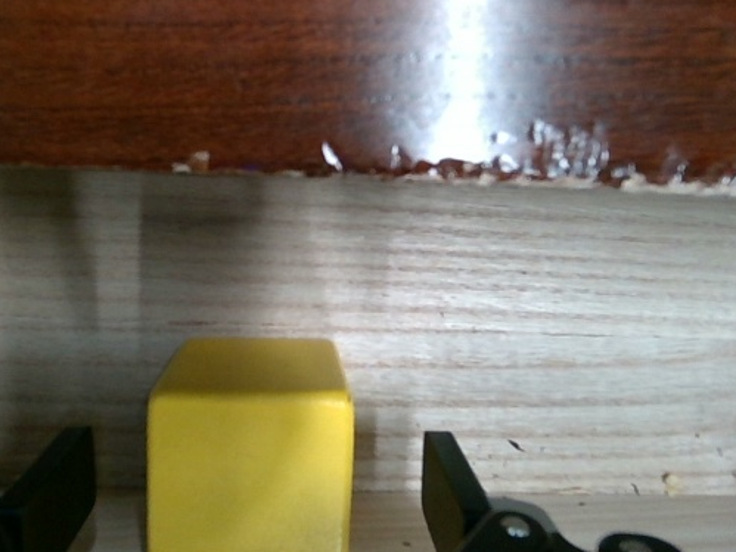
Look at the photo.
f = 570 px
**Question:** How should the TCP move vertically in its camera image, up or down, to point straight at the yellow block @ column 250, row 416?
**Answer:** Up

